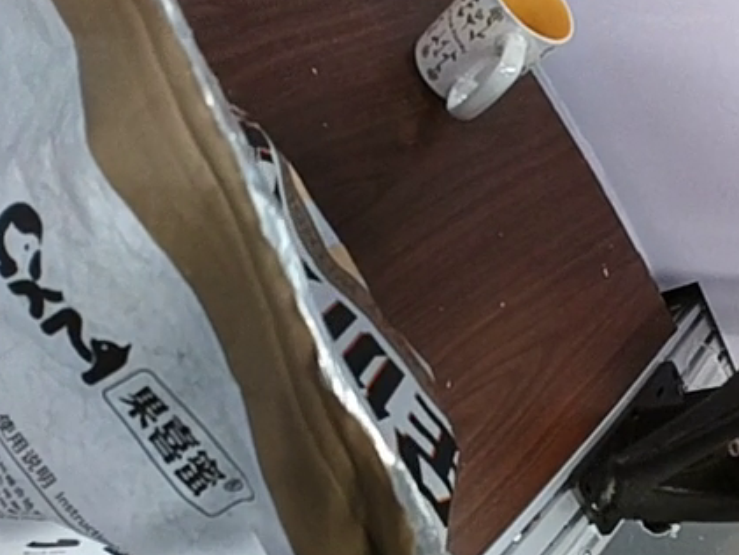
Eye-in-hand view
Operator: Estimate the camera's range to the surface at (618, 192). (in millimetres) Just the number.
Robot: 636
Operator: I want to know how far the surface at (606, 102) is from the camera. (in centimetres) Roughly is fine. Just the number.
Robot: 60
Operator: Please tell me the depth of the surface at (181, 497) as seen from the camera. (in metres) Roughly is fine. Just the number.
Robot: 0.12
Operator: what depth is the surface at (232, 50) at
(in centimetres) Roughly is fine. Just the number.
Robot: 43
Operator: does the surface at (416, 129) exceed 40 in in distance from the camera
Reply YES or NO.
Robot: NO
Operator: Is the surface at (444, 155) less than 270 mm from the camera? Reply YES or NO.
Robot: NO
